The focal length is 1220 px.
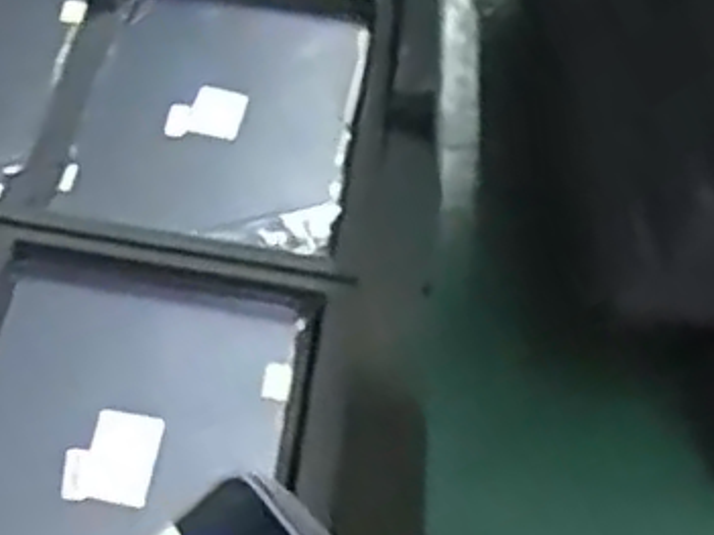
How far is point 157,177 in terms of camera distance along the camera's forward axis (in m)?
0.760

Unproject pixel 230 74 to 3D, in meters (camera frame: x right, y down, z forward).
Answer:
(-0.085, -0.129, 0.824)

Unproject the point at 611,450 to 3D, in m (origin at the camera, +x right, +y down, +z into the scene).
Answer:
(0.102, 0.076, 0.535)

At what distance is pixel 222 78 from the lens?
32.33 inches

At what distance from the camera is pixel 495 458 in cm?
54.7

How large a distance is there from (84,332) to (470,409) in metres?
0.223

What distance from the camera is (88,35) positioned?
0.847 meters

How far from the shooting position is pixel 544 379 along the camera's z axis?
0.569 metres

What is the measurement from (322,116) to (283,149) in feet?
0.130

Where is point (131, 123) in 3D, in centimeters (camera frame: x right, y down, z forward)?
(-14.4, -9.3, 77.6)

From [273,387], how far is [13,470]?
0.150 m

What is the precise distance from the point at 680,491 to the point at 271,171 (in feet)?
1.149

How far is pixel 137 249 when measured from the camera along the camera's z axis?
0.706m

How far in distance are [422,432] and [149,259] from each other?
8.19 inches

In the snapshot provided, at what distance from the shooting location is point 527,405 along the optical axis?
0.563 metres

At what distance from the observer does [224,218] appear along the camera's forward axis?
0.746 m

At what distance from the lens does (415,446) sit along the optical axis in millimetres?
574
